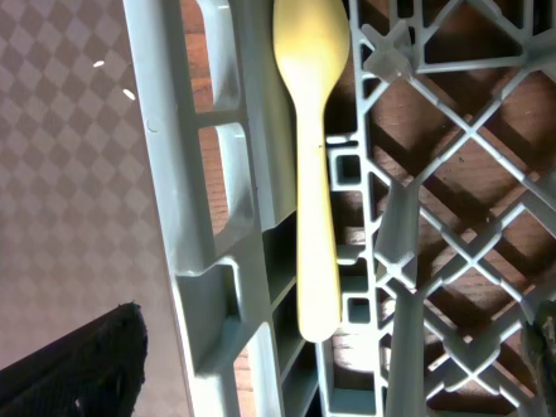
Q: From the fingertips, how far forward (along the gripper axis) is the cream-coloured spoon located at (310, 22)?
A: 87 mm forward.
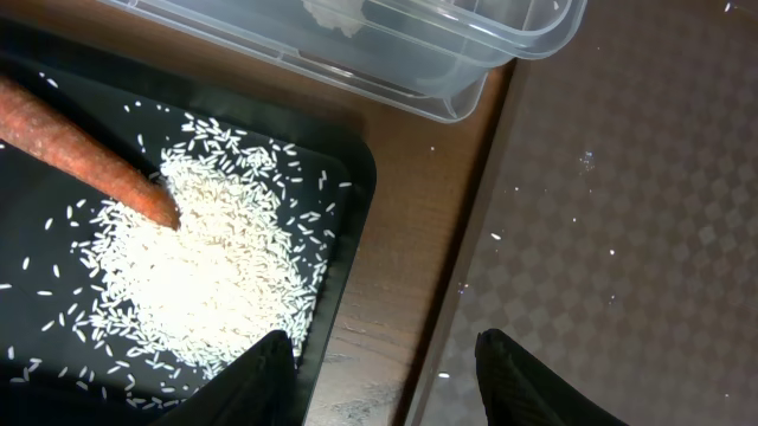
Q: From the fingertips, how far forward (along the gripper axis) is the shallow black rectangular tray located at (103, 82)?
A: 149 mm forward.
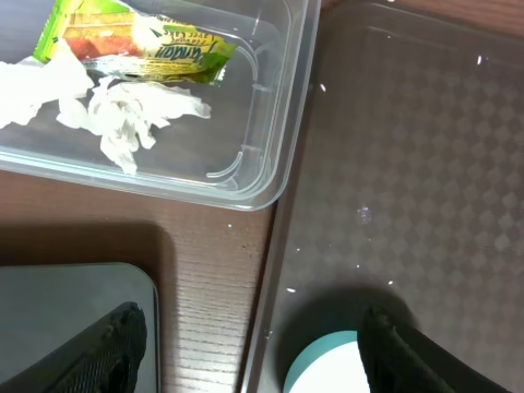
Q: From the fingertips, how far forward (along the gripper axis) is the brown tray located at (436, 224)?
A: 178 mm forward.
